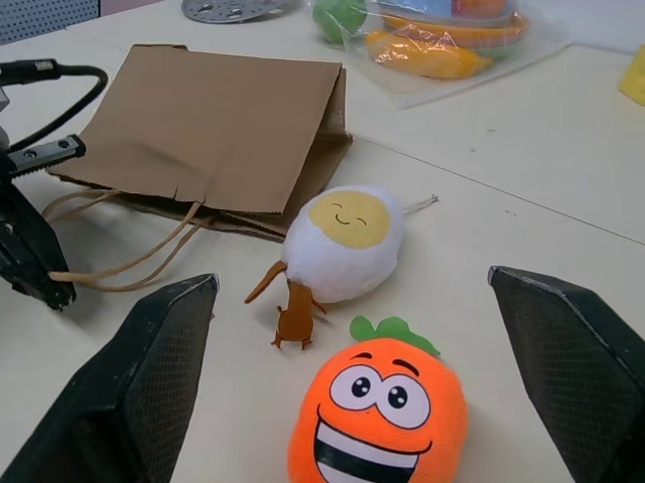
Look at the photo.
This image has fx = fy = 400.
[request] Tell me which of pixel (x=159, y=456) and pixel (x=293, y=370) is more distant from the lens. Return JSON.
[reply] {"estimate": "pixel (x=293, y=370)"}
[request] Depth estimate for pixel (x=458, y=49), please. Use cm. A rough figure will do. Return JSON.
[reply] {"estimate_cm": 45}
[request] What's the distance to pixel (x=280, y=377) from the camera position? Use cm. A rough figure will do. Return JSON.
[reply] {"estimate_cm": 21}
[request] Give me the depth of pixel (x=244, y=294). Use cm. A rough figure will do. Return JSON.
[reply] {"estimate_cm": 25}
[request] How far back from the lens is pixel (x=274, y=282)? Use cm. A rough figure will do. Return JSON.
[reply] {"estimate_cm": 25}
